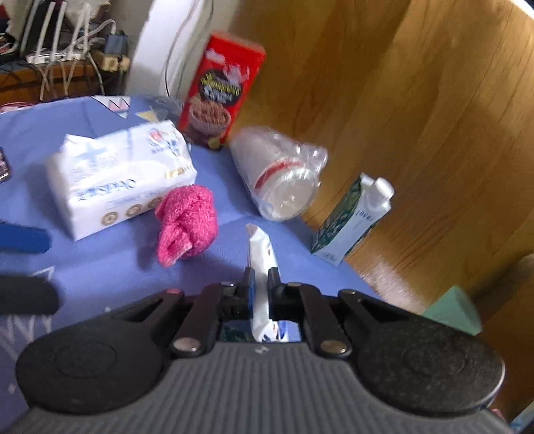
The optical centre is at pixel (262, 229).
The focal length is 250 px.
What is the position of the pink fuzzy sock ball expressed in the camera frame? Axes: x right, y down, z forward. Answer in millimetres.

(-57, 8, 193)

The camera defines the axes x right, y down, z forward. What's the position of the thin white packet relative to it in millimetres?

(2, 26, 130)

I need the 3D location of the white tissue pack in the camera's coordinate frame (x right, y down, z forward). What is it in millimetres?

(-118, -32, 190)

